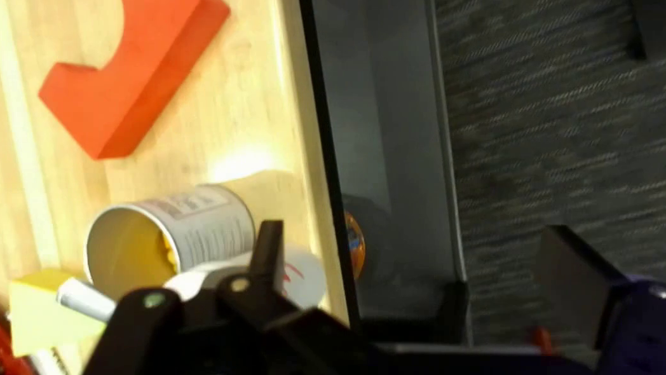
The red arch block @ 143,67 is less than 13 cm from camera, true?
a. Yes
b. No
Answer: b.
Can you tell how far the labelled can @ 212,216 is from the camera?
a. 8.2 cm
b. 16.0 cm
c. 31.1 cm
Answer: c.
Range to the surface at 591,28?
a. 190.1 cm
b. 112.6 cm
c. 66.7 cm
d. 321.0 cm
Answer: b.
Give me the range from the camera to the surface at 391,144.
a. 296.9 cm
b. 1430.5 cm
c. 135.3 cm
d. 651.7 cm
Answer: c.
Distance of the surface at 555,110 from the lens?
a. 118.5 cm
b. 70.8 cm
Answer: a.
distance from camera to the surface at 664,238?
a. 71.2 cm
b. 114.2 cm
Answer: b.
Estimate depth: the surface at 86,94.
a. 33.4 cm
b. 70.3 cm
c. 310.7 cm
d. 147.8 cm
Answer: a.
